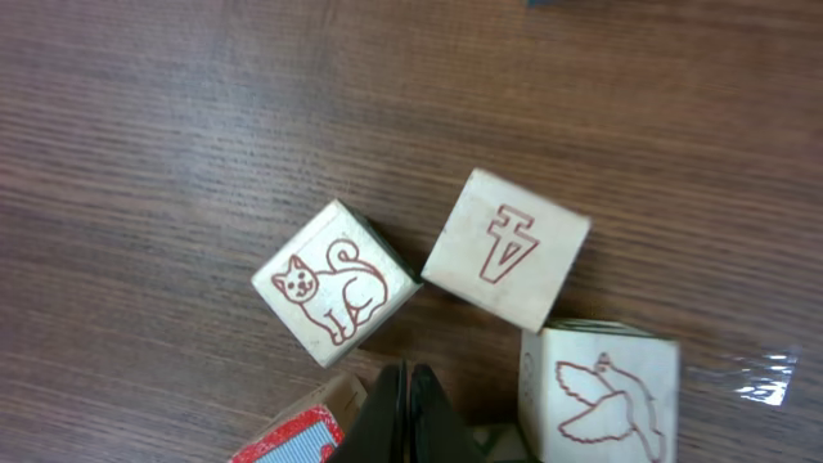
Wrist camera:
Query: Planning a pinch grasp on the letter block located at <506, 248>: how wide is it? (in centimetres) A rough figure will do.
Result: 3 centimetres.
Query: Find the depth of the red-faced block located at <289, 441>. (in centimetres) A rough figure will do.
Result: 10 centimetres.
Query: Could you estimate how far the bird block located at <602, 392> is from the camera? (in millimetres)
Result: 93 millimetres.
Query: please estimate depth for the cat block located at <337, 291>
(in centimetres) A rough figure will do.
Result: 10 centimetres.
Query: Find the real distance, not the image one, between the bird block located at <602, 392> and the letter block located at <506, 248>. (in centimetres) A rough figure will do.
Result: 4 centimetres.
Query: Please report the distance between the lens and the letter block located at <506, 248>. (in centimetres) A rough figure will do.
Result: 10 centimetres.
